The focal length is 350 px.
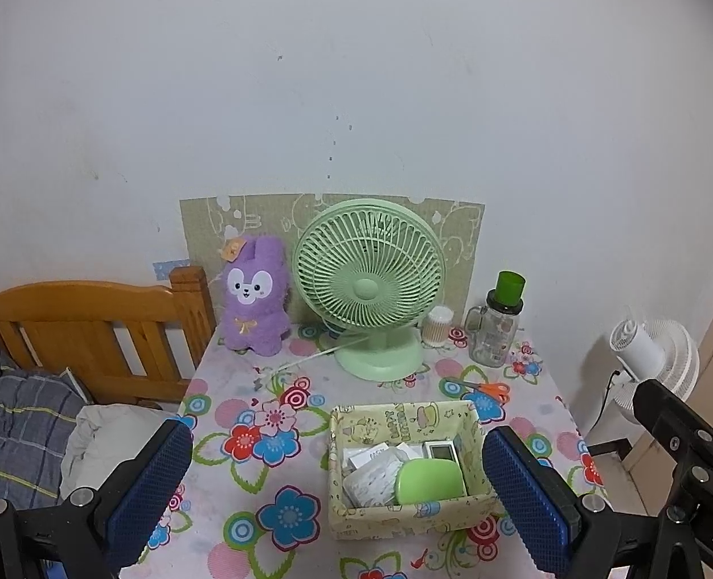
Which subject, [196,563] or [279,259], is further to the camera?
[279,259]

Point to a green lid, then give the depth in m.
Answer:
(510, 288), 0.576 m

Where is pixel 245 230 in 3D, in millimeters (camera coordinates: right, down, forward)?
(-215, -118, 652)

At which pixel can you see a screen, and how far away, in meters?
[442,450], 0.452 meters

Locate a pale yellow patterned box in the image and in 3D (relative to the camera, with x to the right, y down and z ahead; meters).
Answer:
(411, 517), at (0.062, 0.238, 0.308)

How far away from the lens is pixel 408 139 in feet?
1.905

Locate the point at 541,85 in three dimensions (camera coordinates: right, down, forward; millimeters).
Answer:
(355, -396, 518)

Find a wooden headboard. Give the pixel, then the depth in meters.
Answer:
(103,329), 0.712 meters

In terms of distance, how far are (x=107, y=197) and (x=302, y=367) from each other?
21.60 inches

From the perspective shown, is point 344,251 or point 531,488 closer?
point 531,488

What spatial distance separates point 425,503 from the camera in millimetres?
314

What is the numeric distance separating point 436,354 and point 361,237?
1.139 ft

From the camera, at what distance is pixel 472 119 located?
0.562 m

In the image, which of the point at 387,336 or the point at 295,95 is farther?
the point at 387,336

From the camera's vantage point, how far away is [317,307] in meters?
0.535

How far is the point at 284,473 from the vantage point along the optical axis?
17.21 inches

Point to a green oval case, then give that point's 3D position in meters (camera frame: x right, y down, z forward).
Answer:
[431,483], at (0.094, 0.230, 0.369)

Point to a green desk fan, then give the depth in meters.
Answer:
[371,290], 0.470 meters

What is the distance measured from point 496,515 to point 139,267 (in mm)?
825

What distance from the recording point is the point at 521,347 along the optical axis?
0.711 metres

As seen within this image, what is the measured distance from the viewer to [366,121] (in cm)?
56.3

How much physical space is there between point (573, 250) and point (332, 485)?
0.707m

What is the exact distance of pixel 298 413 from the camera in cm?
53.8
